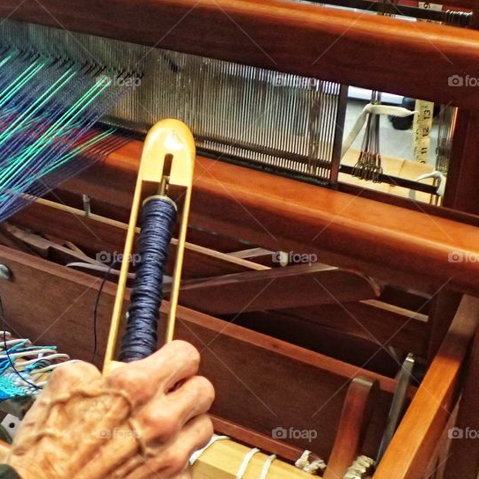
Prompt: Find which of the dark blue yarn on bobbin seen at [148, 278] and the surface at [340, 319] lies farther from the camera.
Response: the surface at [340, 319]

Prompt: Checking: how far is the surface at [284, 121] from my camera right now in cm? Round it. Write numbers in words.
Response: one hundred six centimetres

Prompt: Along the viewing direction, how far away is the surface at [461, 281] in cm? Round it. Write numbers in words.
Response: ninety-seven centimetres

